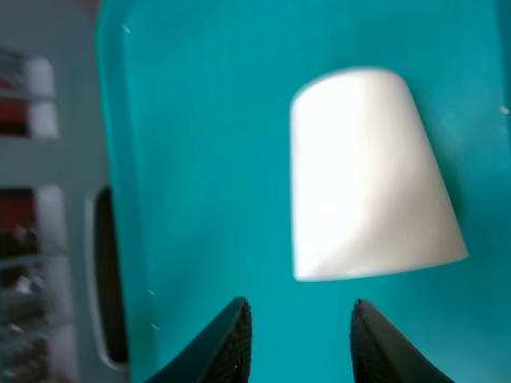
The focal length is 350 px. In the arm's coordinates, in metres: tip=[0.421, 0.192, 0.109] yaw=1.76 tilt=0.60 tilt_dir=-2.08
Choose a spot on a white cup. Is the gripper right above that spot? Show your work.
White cup: at (377, 227)
Where the gripper would land: (361, 267)
Offset right in the picture ≈ 0.005 m
Offset up in the picture ≈ 0.016 m
Picture right, in the arm's axes = (cos(yaw), sin(yaw)) = (cos(1.76), sin(1.76)) = (-0.188, 0.982)
Picture up, in the arm's axes = (-sin(yaw), cos(yaw)) = (-0.982, -0.188)
Move = offset right × picture right + offset up × picture up = 0.005 × (-0.188, 0.982) + 0.016 × (-0.982, -0.188) = (-0.017, 0.002) m
New position = tip + move = (0.421, 0.192) + (-0.017, 0.002) = (0.404, 0.194) m
Distance to move = √((-0.017)² + 0.002²) = 0.017 m
Lined up (within 0.02 m)? 0.017 < 0.02, so yes
